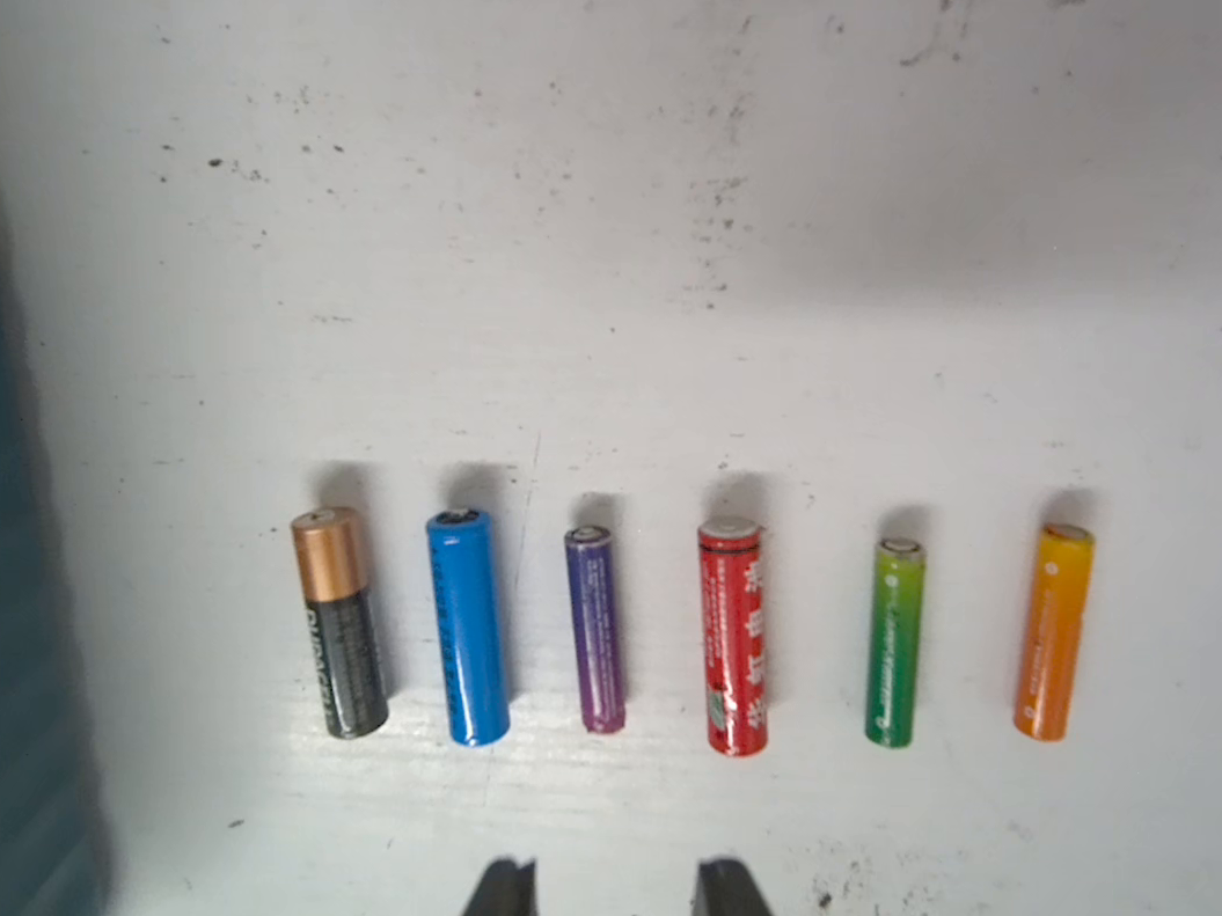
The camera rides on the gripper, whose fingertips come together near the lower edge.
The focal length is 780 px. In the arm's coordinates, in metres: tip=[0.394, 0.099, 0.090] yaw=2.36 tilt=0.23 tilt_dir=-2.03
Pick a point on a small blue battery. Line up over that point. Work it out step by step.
Small blue battery: at (459, 534)
Spot straight below the gripper: (626, 615)
Gap right in the image ≈ -0.035 m
Gap up in the image ≈ 0.019 m
Image right, in the arm's axes = (cos(yaw), sin(yaw)) = (cos(2.36), sin(2.36)) = (-0.710, 0.704)
Image up, in the arm's axes = (-sin(yaw), cos(yaw)) = (-0.704, -0.710)
Move = gap right × image right + gap up × image up = -0.035 × (-0.710, 0.704) + 0.019 × (-0.704, -0.710) = (0.011, -0.038) m
New position = tip + move = (0.394, 0.099) + (0.011, -0.038) = (0.405, 0.061) m
Length of the move = √(0.011² + (-0.038)²) = 0.040 m
Lined up before the move (within 0.02 m)? 0.040 ≥ 0.02, so no
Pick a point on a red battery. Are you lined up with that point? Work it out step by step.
Red battery: at (729, 539)
Spot straight below the gripper: (626, 615)
Gap right in the image ≈ 0.021 m
Gap up in the image ≈ 0.020 m
Image right, in the arm's axes = (cos(yaw), sin(yaw)) = (cos(2.36), sin(2.36)) = (-0.710, 0.704)
Image up, in the arm's axes = (-sin(yaw), cos(yaw)) = (-0.704, -0.710)
Move = gap right × image right + gap up × image up = 0.021 × (-0.710, 0.704) + 0.020 × (-0.704, -0.710) = (-0.029, 0.001) m
New position = tip + move = (0.394, 0.099) + (-0.029, 0.001) = (0.365, 0.100) m
Length of the move = √((-0.029)² + 0.001²) = 0.029 m
Lined up (within 0.02 m)? 0.029 ≥ 0.02, so no
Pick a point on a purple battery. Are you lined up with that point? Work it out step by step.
Purple battery: at (590, 558)
Spot straight below the gripper: (626, 615)
Gap right in the image ≈ -0.008 m
Gap up in the image ≈ 0.013 m
Image right, in the arm's axes = (cos(yaw), sin(yaw)) = (cos(2.36), sin(2.36)) = (-0.710, 0.704)
Image up, in the arm's axes = (-sin(yaw), cos(yaw)) = (-0.704, -0.710)
Move = gap right × image right + gap up × image up = -0.008 × (-0.710, 0.704) + 0.013 × (-0.704, -0.710) = (-0.003, -0.015) m
New position = tip + move = (0.394, 0.099) + (-0.003, -0.015) = (0.391, 0.084) m
Length of the move = √((-0.003)² + (-0.015)²) = 0.015 m
Lined up (within 0.02 m)? 0.015 < 0.02, so yes
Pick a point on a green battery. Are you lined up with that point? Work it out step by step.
Green battery: at (899, 563)
Spot straight below the gripper: (626, 615)
Gap right in the image ≈ 0.056 m
Gap up in the image ≈ 0.015 m
Image right, in the arm's axes = (cos(yaw), sin(yaw)) = (cos(2.36), sin(2.36)) = (-0.710, 0.704)
Image up, in the arm's axes = (-sin(yaw), cos(yaw)) = (-0.704, -0.710)
Move = gap right × image right + gap up × image up = 0.056 × (-0.710, 0.704) + 0.015 × (-0.704, -0.710) = (-0.050, 0.029) m
New position = tip + move = (0.394, 0.099) + (-0.050, 0.029) = (0.344, 0.128) m
Length of the move = √((-0.050)² + 0.029²) = 0.058 m
Lined up (within 0.02 m)? 0.058 ≥ 0.02, so no
